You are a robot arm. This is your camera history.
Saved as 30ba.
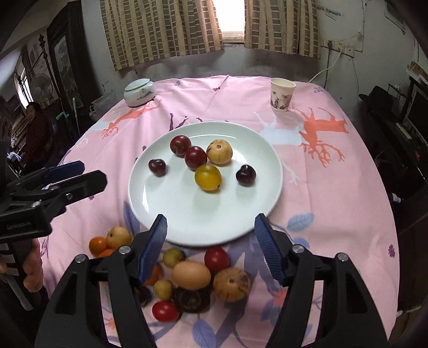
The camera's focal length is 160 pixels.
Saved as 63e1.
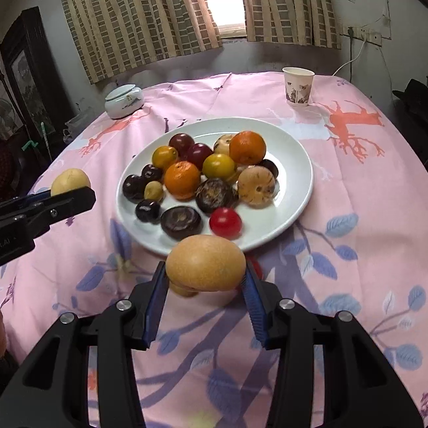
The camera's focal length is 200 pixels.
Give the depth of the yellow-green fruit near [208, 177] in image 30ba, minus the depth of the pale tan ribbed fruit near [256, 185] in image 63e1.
3.7 cm
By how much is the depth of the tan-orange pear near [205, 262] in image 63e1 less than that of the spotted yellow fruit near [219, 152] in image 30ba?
17.8 cm
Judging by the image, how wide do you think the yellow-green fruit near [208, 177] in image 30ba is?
3.8 cm
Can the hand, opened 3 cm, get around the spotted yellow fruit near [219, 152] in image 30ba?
No
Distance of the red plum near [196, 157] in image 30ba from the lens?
27.1 cm
